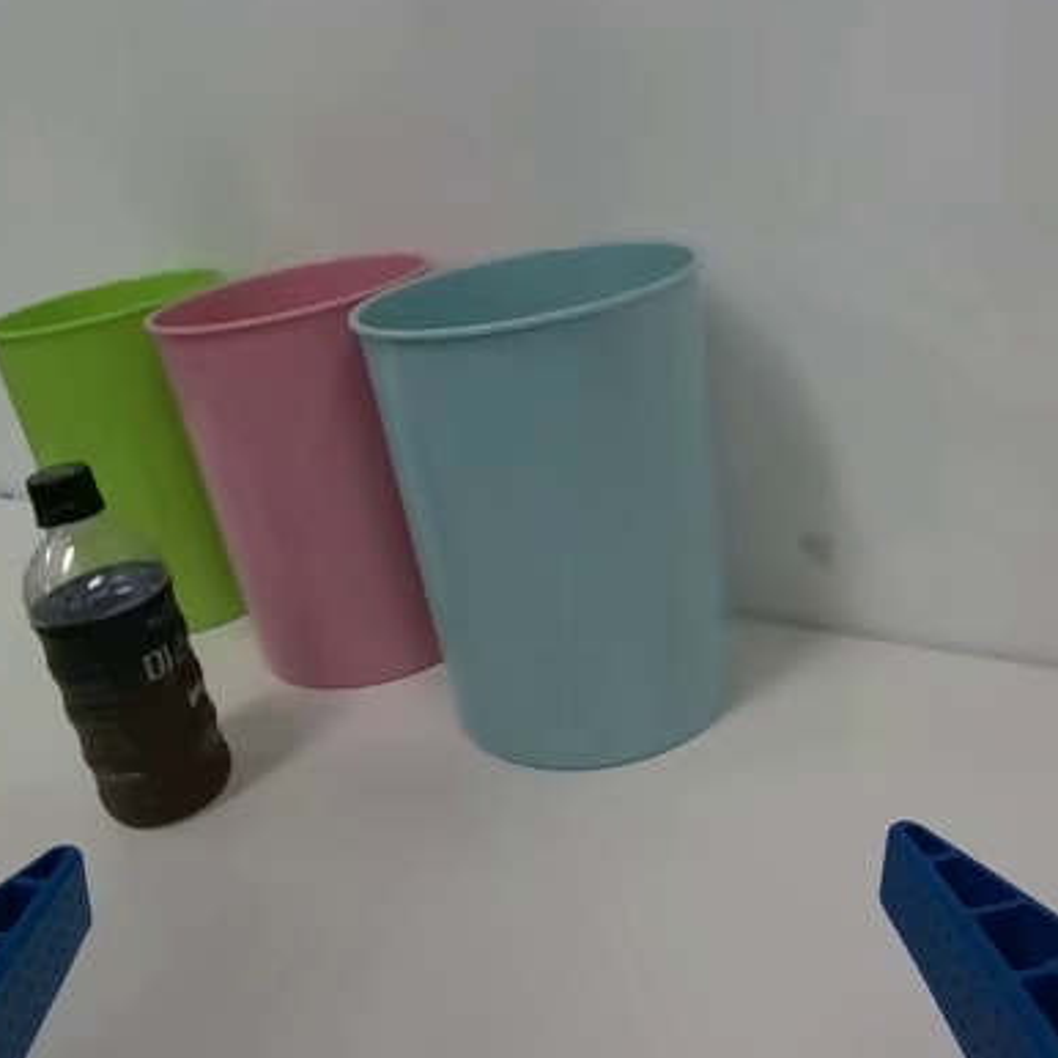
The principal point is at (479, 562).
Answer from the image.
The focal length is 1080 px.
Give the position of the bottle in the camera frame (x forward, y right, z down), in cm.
[49.6, -16.8, 3.1]
